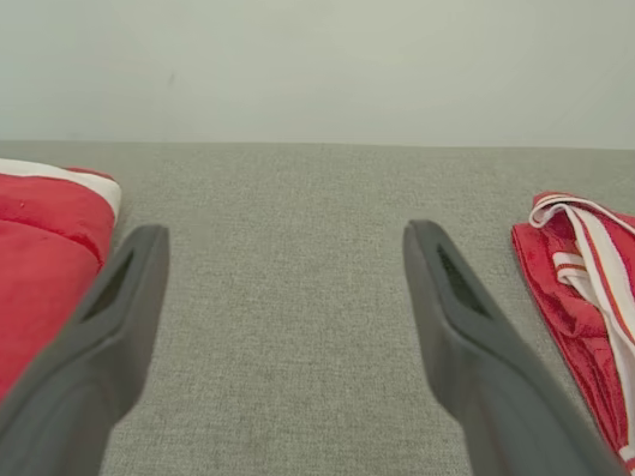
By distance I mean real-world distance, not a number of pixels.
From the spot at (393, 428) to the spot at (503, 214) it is 19cm.
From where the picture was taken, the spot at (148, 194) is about 38cm away.
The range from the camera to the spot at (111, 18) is 60cm.
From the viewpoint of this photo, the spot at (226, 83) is 63cm away.
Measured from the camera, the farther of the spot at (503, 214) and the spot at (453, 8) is the spot at (453, 8).
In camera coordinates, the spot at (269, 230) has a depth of 34cm.
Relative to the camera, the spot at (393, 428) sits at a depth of 23cm.
